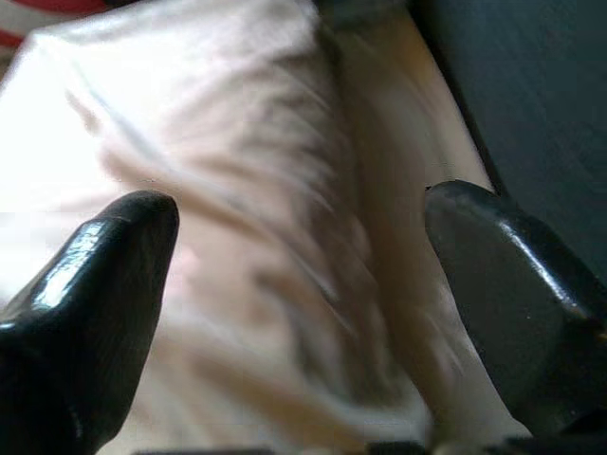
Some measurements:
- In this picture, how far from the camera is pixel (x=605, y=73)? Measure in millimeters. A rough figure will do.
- 202 mm
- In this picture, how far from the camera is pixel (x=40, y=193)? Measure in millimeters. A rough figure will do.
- 262 mm
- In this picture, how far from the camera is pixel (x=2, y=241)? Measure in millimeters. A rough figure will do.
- 235 mm
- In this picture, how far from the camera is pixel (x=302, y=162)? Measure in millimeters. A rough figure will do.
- 246 mm
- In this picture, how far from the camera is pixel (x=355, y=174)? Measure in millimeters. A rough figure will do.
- 310 mm
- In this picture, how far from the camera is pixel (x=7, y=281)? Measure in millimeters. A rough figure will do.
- 210 mm
